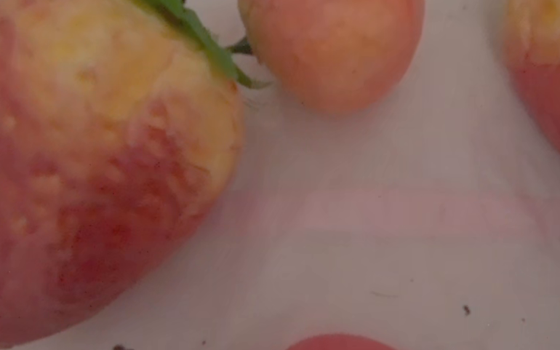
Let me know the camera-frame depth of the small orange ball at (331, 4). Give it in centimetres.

9.6 centimetres.

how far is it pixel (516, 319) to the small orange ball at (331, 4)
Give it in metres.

0.075 metres.

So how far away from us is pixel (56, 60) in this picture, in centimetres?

7.8 centimetres.

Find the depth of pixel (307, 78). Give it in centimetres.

10.4 centimetres.

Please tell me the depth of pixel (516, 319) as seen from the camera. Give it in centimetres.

11.1 centimetres.

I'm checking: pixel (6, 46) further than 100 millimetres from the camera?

No.

